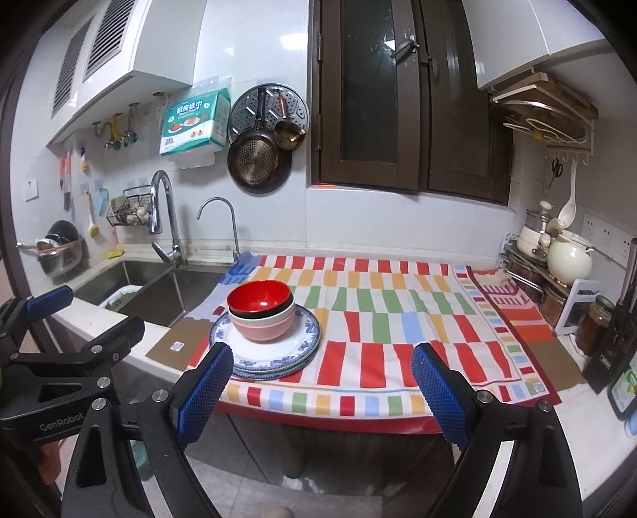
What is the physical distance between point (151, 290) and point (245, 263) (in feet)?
1.204

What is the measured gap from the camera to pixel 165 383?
1.279 feet

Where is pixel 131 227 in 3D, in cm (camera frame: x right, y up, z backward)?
(-94.3, 23.2, -93.1)

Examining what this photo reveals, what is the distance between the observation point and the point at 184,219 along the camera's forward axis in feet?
2.859

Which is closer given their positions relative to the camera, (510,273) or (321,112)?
(510,273)

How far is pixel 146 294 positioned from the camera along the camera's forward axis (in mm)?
688

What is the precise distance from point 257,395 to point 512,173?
3.456 feet

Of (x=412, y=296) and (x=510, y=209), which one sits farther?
(x=510, y=209)

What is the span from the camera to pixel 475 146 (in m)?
0.671

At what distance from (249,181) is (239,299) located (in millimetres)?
447

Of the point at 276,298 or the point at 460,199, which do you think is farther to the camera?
the point at 460,199

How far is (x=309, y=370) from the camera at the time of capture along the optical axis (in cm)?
40.0

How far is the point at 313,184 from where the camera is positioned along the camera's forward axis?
0.807 m

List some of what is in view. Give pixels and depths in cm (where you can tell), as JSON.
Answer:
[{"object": "white kettle", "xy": [569, 259]}, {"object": "red bowl", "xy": [259, 297], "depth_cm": 48.4}, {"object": "colourful striped cloth", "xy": [398, 318], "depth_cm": 54.3}, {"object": "pink bowl", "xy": [266, 330], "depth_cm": 41.3}]

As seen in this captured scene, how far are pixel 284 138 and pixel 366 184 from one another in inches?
11.69

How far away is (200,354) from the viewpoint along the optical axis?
0.417 meters

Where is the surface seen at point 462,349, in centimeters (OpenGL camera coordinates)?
(29.0, -15.5, -43.3)

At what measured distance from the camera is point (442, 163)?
2.360 feet
